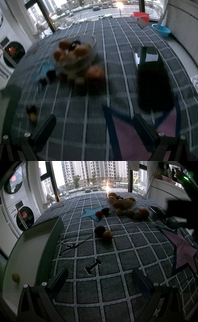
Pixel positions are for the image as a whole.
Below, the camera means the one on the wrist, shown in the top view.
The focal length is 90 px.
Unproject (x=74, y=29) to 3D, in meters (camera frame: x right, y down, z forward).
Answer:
(-0.124, -0.276, 0.423)

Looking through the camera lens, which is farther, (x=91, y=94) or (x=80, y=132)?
(x=91, y=94)

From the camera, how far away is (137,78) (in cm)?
16.7

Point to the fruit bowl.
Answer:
(75, 57)

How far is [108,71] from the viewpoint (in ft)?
0.628

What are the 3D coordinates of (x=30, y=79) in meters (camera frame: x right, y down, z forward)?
(-0.239, -0.008, 0.255)

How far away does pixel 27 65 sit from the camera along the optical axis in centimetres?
33.3

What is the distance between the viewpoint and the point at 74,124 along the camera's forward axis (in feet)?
0.470

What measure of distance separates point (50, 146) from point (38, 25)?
1.753 m

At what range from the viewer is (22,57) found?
438 mm

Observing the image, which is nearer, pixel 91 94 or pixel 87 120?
pixel 87 120

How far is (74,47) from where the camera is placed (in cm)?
21.6

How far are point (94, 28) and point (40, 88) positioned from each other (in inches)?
13.25

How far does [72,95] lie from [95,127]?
0.267 ft

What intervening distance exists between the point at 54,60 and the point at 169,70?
0.278 metres

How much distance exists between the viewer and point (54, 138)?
0.429 ft

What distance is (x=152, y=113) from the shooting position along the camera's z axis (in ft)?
0.416

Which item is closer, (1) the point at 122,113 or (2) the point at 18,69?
(1) the point at 122,113
